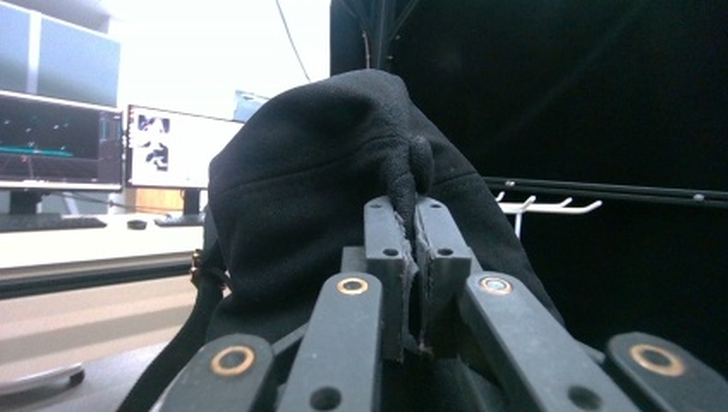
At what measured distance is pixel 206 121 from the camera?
1.823 m

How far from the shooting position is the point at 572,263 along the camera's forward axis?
44.26 inches

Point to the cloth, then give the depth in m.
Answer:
(344,213), 0.153 m

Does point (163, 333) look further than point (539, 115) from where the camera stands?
Yes

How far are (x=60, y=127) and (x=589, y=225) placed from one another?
1960mm

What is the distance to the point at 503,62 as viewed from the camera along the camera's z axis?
47.77 inches

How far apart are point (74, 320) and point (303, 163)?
146.6 cm

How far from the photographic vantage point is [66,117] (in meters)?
1.493

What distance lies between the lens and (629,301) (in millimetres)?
1035

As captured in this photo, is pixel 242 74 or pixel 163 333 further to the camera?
pixel 242 74

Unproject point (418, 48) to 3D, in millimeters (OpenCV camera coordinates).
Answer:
(205, -601, 1419)

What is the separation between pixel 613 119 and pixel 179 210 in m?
1.858

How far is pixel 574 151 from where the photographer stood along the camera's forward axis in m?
1.106

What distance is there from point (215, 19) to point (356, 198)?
2.656 m

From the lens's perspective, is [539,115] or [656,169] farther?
[539,115]

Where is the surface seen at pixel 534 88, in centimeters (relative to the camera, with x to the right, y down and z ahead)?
(53.3, -36.9, 115.9)

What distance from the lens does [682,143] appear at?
3.095ft

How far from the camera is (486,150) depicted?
1.273 meters
